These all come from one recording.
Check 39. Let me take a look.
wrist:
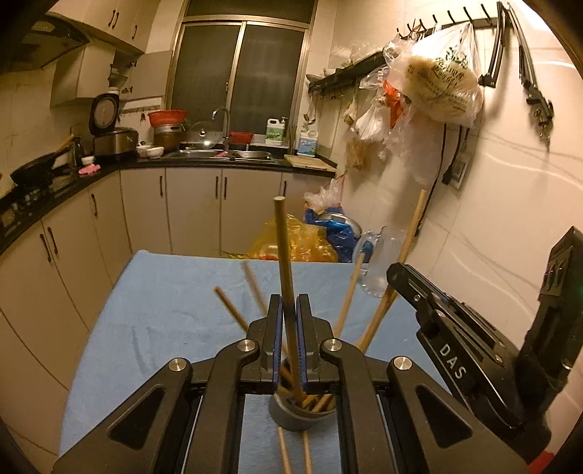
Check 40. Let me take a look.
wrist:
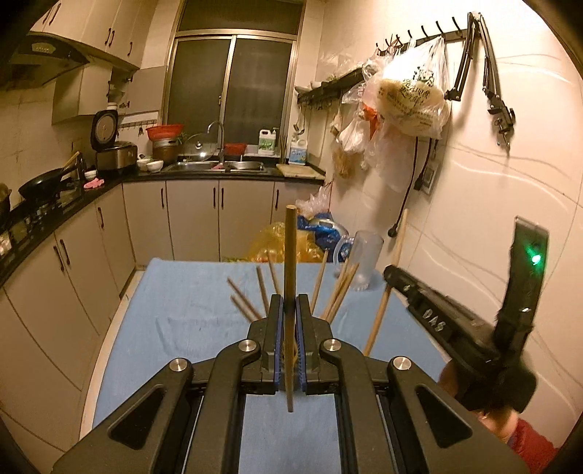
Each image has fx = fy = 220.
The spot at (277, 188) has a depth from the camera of 1.5 m.
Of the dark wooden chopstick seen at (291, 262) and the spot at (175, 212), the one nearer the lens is the dark wooden chopstick seen at (291, 262).
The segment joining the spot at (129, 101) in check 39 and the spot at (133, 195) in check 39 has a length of 0.9 m.
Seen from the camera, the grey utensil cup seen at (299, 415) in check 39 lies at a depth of 0.2 m.
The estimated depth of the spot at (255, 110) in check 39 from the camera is 1.7 m.
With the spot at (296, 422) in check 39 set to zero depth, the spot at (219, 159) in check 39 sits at 1.1 m.
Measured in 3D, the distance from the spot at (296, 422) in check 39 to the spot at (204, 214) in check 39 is 1.4 m.
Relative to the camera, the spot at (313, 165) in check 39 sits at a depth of 1.4 m.
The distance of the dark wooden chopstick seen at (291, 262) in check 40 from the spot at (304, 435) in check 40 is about 0.3 m.
